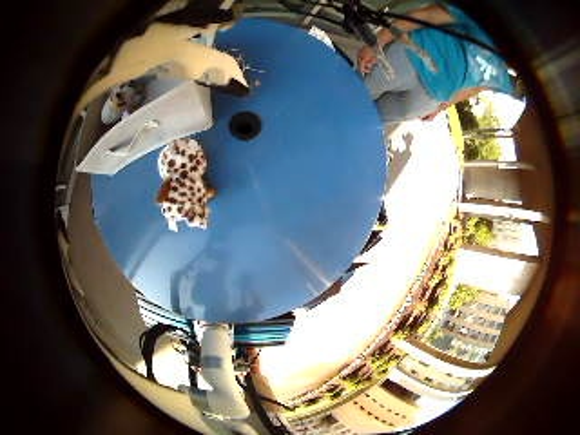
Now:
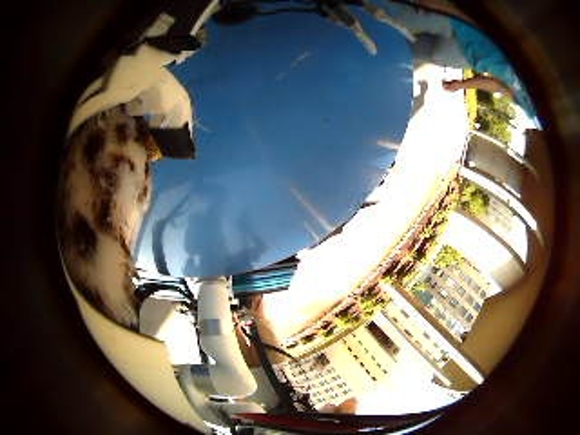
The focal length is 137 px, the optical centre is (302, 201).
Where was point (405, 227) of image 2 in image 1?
[411, 278]
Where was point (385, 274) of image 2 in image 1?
[396, 330]
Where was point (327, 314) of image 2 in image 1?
[333, 378]
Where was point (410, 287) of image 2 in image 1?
[427, 337]
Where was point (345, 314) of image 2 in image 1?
[354, 376]
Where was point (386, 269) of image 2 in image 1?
[398, 324]
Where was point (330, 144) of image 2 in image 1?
[313, 228]
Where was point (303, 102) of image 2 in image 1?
[292, 202]
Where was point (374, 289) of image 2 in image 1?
[386, 346]
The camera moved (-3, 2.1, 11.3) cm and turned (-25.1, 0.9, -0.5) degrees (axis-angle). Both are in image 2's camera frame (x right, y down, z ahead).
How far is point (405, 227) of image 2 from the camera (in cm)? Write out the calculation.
In image 1: (411, 278)
Lens distortion: too large to triangulate
Depth by eye ≈ 367.2 cm
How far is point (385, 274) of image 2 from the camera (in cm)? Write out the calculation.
In image 1: (396, 330)
Lens distortion: too large to triangulate
Depth by eye ≈ 431.4 cm
